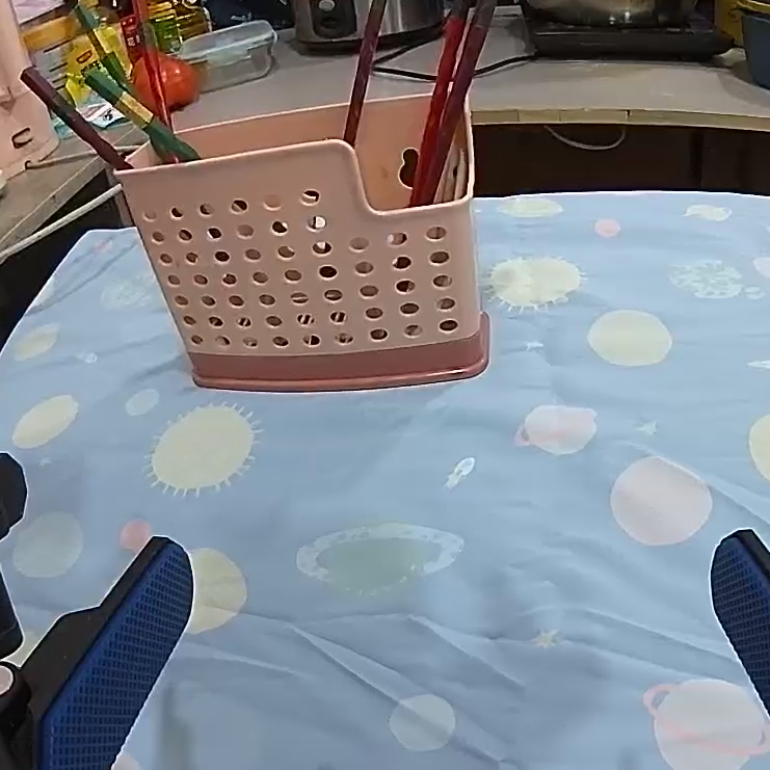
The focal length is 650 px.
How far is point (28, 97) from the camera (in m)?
0.59
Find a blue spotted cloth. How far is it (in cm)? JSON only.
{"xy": [451, 747], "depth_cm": 20.6}
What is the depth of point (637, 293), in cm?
40.6
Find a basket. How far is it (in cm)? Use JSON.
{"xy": [301, 273], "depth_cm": 32.1}
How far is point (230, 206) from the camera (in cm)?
29.8
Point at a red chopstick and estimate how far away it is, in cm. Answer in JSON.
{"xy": [365, 57], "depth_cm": 30.9}
